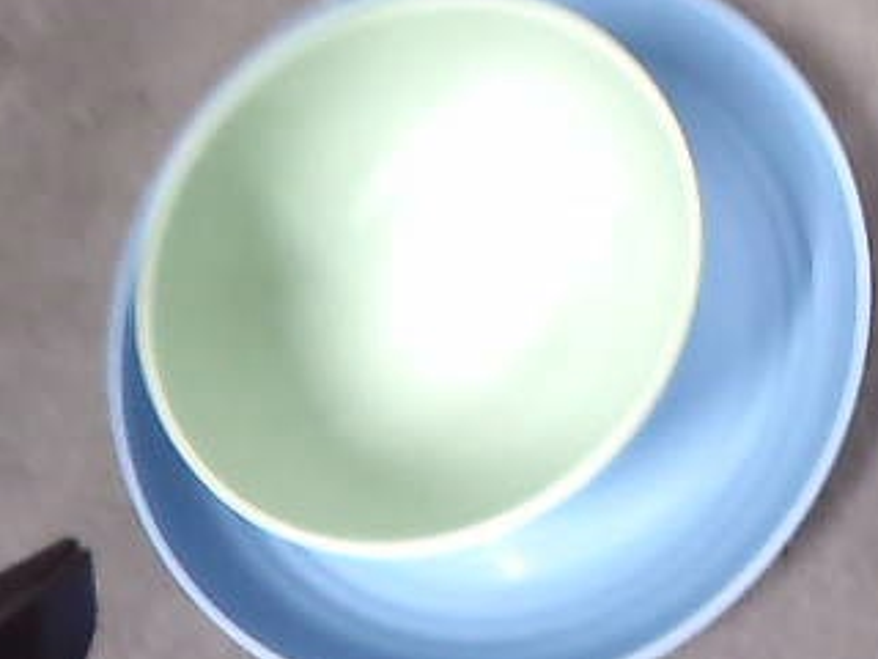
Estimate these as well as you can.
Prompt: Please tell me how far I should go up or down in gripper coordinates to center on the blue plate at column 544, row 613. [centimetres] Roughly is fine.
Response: 11 centimeters down

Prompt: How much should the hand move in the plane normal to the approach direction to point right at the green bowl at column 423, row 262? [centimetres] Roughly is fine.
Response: 3 centimeters to the left; 5 centimeters down

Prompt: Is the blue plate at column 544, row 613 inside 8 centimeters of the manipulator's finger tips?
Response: No

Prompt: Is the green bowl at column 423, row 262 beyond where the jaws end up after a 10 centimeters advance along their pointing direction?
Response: Yes

